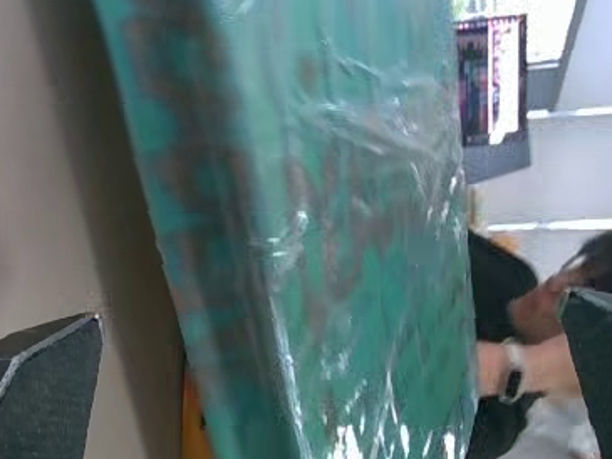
(1) Say the depth of the point at (222, 49).
Solution: Maybe 11 cm.
(2) Say the depth of the point at (197, 325).
Solution: Maybe 12 cm.
(3) Say the depth of the point at (181, 305).
Solution: Maybe 12 cm.
(4) Say the depth of the point at (5, 424).
Solution: Maybe 7 cm.
(5) Say the depth of the point at (186, 213).
Solution: Maybe 12 cm.
(6) Say the depth of the point at (257, 216).
Solution: Maybe 12 cm.
(7) Depth reading at the point at (197, 39)?
Solution: Maybe 11 cm.
